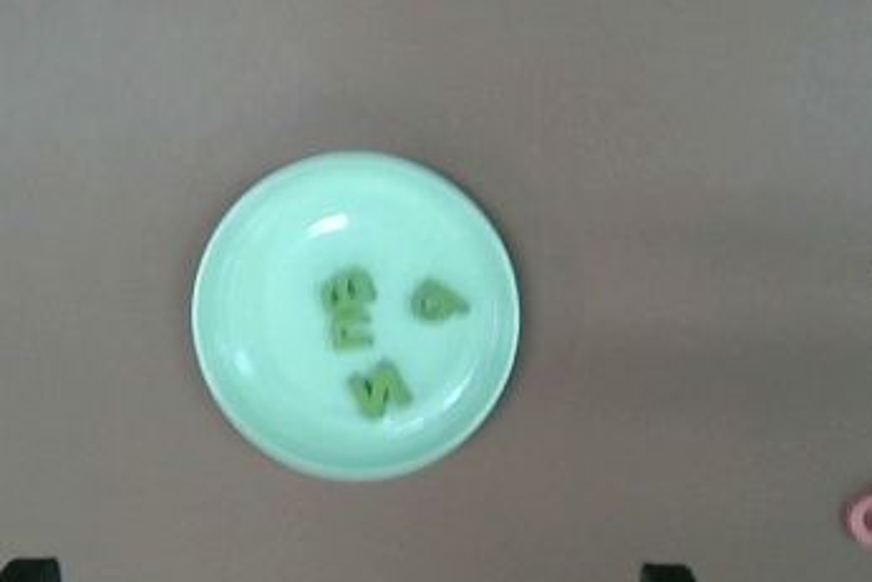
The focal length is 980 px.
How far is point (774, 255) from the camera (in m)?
0.608
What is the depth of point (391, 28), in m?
0.600
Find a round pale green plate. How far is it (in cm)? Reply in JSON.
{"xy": [349, 250], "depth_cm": 61.3}
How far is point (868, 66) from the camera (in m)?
0.593
